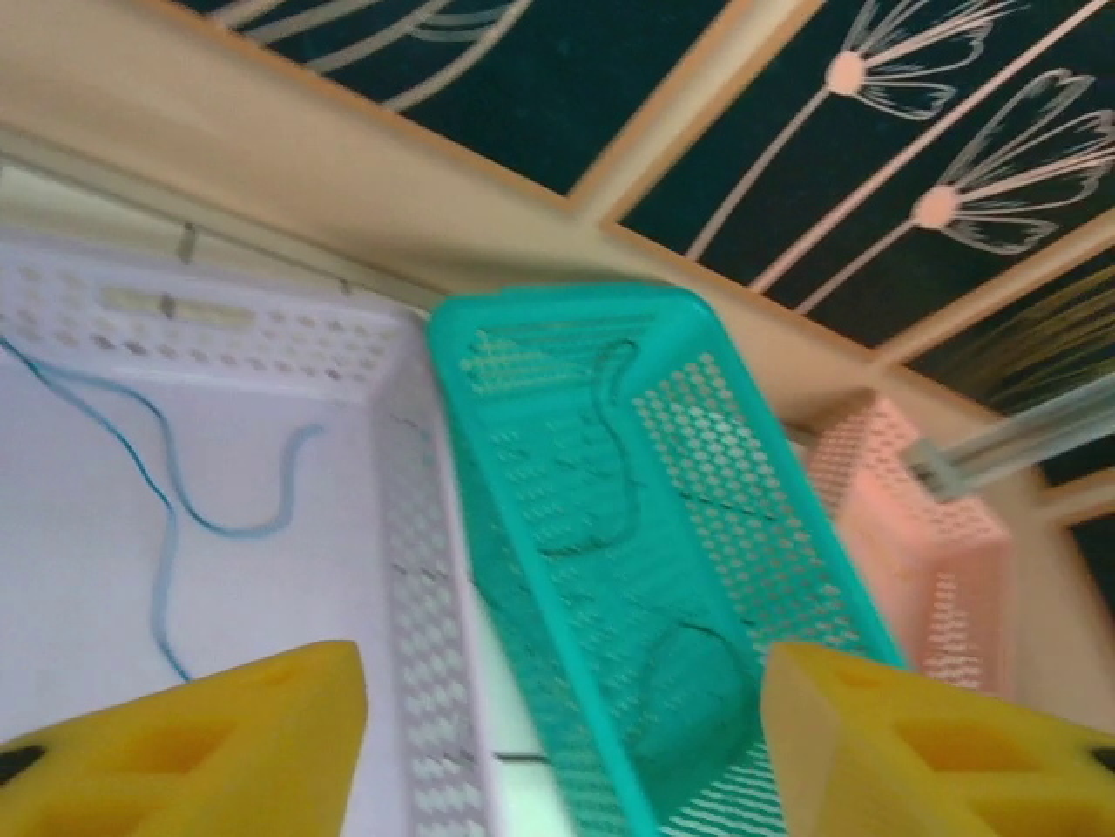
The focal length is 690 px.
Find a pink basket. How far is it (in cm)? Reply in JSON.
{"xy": [931, 558], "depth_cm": 73.0}
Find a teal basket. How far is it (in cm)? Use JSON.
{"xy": [652, 541], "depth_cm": 52.7}
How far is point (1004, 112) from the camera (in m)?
0.43
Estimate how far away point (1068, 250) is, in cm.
54.1
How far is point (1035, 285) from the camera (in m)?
0.58
